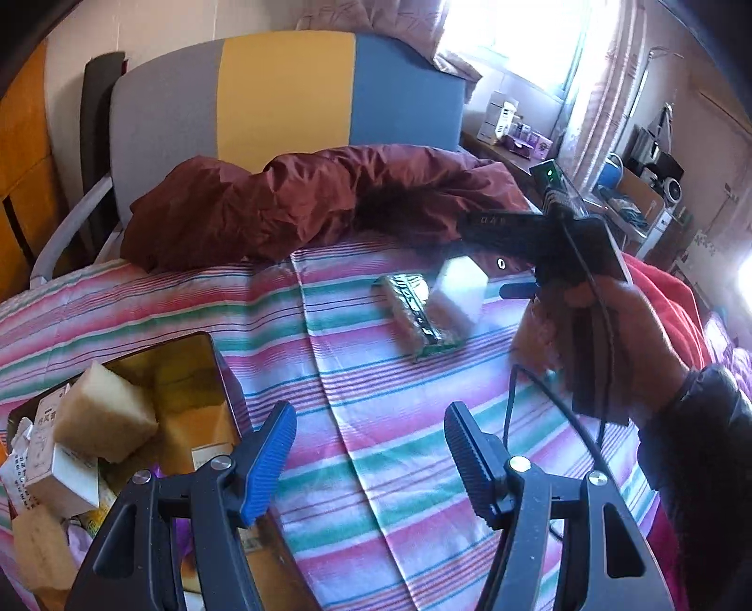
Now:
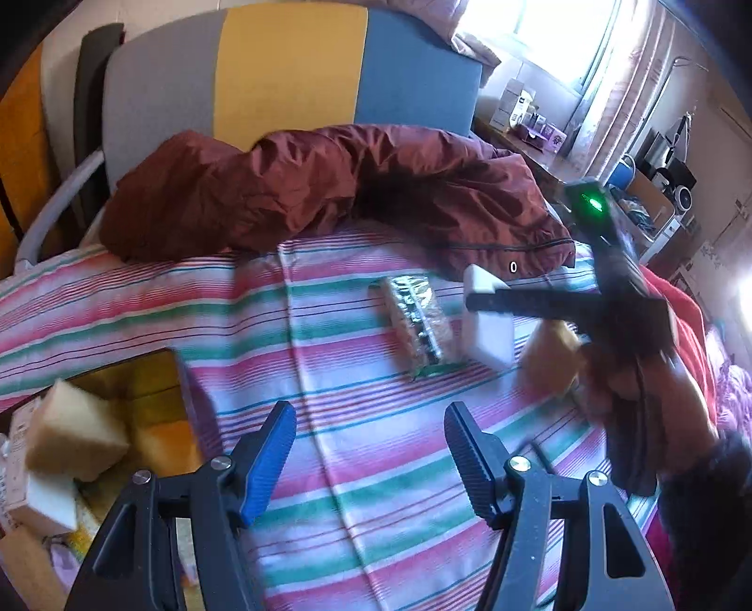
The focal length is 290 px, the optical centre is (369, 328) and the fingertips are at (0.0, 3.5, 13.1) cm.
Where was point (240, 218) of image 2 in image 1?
[258, 230]
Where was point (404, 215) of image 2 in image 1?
[399, 224]
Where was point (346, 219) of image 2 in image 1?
[348, 230]
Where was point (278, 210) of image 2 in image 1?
[290, 222]
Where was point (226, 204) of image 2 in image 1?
[246, 217]
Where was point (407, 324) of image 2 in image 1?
[407, 312]
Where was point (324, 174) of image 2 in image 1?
[327, 190]
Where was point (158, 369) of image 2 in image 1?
[191, 356]
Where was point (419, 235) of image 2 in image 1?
[412, 240]
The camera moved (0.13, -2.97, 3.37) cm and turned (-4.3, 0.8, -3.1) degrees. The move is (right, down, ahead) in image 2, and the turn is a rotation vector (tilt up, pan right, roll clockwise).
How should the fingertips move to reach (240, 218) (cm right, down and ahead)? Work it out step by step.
Match in image 1: (258, 230)
Lens distortion: large, but it has little effect on this depth
With the camera's turn undone = (258, 230) rotated by (4.3, -0.8, 3.1) degrees = (256, 198)
Disparity in y = 198 − 218 = -20 px
Pixels from centre = 198 − 328 = -130 px
Depth = (focal length × move down − pixels from centre × move ahead) / disparity = (290 × (-2.97) − (-130) × 3.37) / (-20) = (-861.3 − (-438.1)) / (-20) = -423.2 / (-20) = 21.2 cm
Right of the camera ≈ -10.8 cm
Down from the camera ≈ -9.1 cm
Offset = (right, down, depth) − fingertips = (-10.8, -9.1, 21.2) − (0.0, 3.5, 13.1) = (-10.8, -12.6, 8.1) cm
Between the fingers? no
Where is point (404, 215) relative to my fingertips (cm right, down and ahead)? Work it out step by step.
Match in image 1: (399, 224)
Lens distortion: small
With the camera's turn undone = (399, 224) rotated by (4.3, -0.8, 3.1) degrees = (402, 201)
Disparity in y = 201 − 215 = -14 px
Pixels from centre = 201 − 328 = -127 px
Depth = (focal length × move down − pixels from centre × move ahead) / disparity = (290 × (-2.97) − (-127) × 3.37) / (-14) = (-861.3 − (-427.99)) / (-14) = -433.31 / (-14) = 31.0 cm
Right of the camera ≈ 4.0 cm
Down from the camera ≈ -12.8 cm
Offset = (right, down, depth) − fingertips = (4.0, -12.8, 31.0) − (0.0, 3.5, 13.1) = (4.0, -16.3, 17.9) cm
Between the fingers? no
